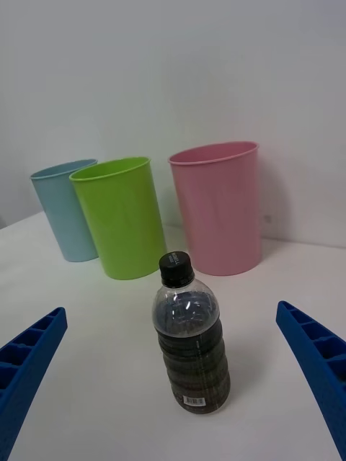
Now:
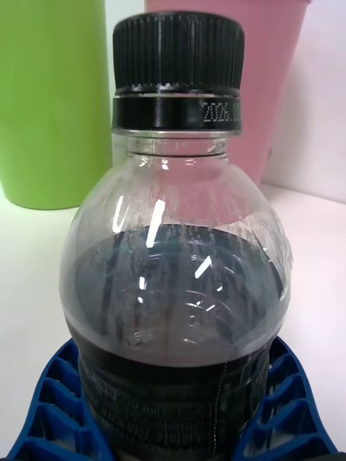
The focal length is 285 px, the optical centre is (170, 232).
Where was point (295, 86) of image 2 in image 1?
[273, 177]
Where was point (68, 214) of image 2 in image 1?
[141, 279]
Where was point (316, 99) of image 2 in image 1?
[289, 183]
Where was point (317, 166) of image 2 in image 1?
[303, 224]
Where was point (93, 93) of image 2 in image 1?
[148, 209]
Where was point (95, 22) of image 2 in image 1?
[145, 175]
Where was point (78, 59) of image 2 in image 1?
[139, 196]
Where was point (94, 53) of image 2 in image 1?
[147, 190]
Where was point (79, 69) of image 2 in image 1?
[140, 200]
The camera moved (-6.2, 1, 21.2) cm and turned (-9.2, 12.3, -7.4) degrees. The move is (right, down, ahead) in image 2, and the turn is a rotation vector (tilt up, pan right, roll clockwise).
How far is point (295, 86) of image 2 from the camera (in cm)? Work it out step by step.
In image 1: (273, 177)
Lens distortion: small
Without the rotation = (273, 177) rotated by (9.2, -12.3, 7.4) degrees = (220, 142)
Disparity in x = 220 - 295 = -75 px
Pixels from centre = 220 - 170 = 50 px
Depth = (focal length * move right - pixels from centre * move ahead) / disparity = (285 * (-6.2) - 50 * 21.2) / (-75) = (-1767 - 1060) / (-75) = -2827 / (-75) = 37.7 cm
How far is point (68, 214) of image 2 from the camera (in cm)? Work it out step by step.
In image 1: (141, 279)
Lens distortion: small
Without the rotation = (141, 279) rotated by (9.2, -12.3, 7.4) degrees = (74, 226)
Disparity in y = 226 - 214 = 12 px
Pixels from centre = 226 - 232 = -6 px
Depth = (focal length * move down - pixels from centre * move ahead) / disparity = (285 * 1 - (-6) * 21.2) / 12 = (285 - (-127.2)) / 12 = 412.2 / 12 = 34.4 cm
